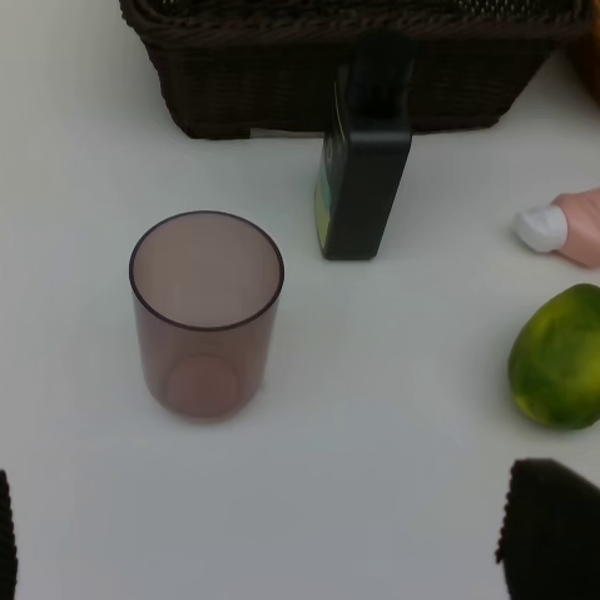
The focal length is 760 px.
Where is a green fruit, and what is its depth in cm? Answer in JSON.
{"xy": [574, 356], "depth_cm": 39.5}
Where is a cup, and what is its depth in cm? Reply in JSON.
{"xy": [206, 313], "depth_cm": 40.5}
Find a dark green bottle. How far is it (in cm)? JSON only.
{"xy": [367, 163], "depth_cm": 42.9}
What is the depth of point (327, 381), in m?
0.447
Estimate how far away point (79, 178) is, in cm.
55.1
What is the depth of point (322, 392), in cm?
44.2
